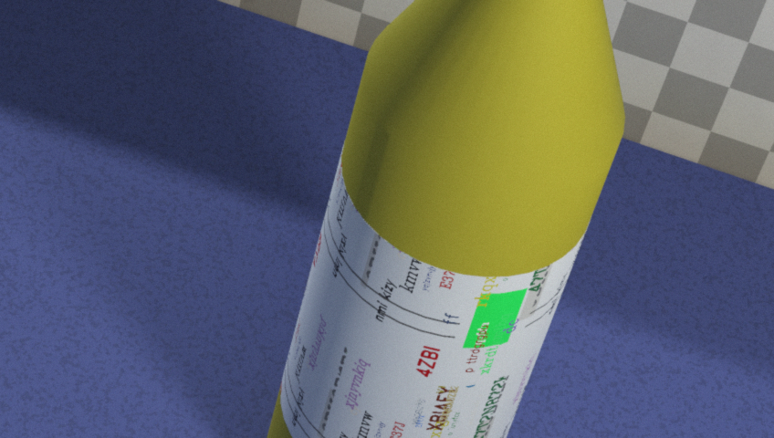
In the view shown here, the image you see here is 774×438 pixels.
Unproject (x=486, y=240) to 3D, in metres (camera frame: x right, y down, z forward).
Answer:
(0.028, 0.006, 0.651)

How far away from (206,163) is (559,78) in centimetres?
27.9

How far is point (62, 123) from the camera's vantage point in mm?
878

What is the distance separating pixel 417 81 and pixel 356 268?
0.234ft

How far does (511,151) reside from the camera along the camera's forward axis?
63.1 cm

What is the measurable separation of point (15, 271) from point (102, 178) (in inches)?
2.25

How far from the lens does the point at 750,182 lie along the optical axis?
93.1 centimetres

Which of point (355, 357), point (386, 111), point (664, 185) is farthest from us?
point (664, 185)

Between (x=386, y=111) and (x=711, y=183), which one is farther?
(x=711, y=183)

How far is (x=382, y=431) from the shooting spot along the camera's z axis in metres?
0.716

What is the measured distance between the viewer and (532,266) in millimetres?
665

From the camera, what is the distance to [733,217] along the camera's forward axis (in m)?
0.915

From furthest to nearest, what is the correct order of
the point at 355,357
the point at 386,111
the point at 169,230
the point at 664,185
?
the point at 664,185, the point at 169,230, the point at 355,357, the point at 386,111

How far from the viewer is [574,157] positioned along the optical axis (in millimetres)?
639

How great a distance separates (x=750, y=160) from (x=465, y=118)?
1.175 feet

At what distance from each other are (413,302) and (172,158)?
22.7cm

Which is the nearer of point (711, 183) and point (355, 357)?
point (355, 357)

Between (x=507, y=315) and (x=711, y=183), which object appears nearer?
(x=507, y=315)

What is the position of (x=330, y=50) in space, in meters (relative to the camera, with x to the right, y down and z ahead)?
(-0.023, -0.068, 0.935)

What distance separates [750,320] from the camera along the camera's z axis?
88.0cm

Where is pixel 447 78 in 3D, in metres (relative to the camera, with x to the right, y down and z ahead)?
(0.016, -0.038, 0.628)

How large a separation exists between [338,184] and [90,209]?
194 mm

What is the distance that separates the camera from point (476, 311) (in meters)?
0.673
